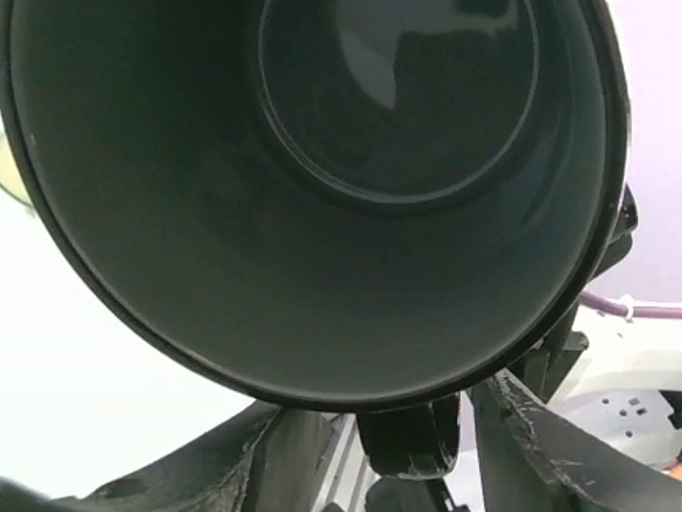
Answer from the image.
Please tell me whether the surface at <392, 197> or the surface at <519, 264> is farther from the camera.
The surface at <392, 197>.
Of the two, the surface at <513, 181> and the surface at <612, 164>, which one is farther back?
The surface at <513, 181>.
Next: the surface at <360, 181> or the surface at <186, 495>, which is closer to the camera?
The surface at <186, 495>.
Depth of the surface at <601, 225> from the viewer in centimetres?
Around 8.1 cm.
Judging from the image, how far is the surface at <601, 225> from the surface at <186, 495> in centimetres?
Around 6.3 cm.
